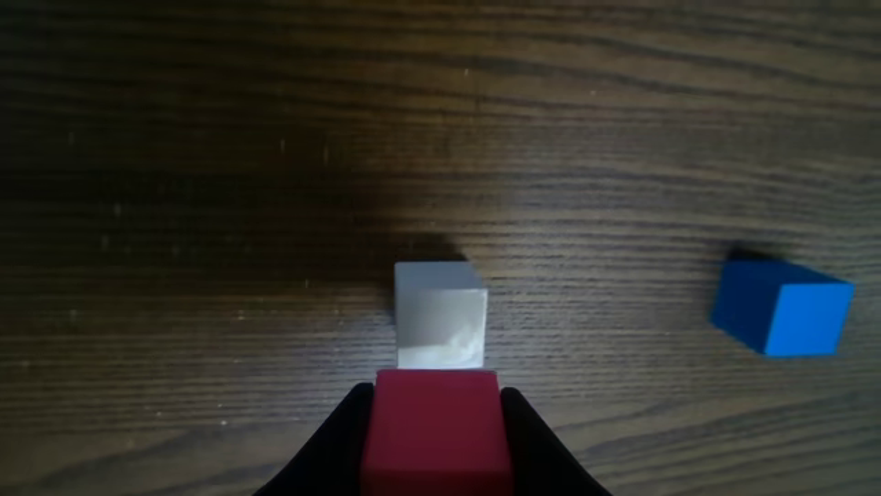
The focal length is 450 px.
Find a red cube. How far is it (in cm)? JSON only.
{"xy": [434, 440], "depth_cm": 7.7}
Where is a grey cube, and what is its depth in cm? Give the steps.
Pixel: (441, 316)
Edge pixels: (395, 315), (486, 315)
Size in pixels = 486 - 395 = 91 px
Physical size ~ 2.6 cm
Depth = focal length * physical size / size in pixels = 450 * 2.6 / 91 = 12.9 cm
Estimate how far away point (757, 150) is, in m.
0.154
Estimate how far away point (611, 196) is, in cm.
15.2
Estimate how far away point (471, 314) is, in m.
0.130
